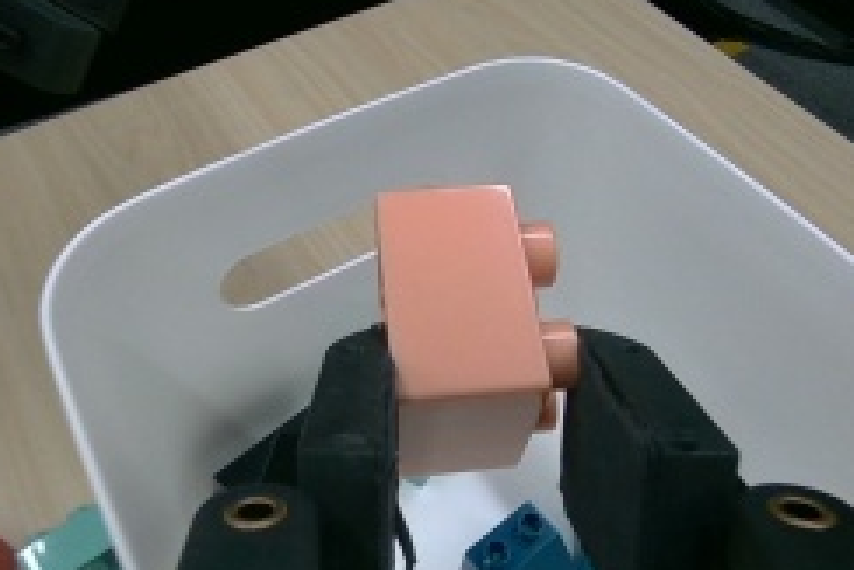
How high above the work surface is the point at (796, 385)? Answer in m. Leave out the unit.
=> 0.102
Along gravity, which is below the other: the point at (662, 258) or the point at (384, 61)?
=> point at (384, 61)
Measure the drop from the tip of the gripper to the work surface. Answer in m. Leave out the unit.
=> 0.197
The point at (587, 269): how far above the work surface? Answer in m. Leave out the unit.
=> 0.078
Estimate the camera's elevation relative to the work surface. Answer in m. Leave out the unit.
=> 0.292
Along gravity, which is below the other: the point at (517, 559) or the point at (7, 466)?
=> point at (7, 466)
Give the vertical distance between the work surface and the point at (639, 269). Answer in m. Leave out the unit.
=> 0.094
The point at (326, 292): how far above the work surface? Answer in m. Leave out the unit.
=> 0.080
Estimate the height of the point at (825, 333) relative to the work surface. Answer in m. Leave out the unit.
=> 0.125
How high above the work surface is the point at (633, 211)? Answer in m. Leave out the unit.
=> 0.114
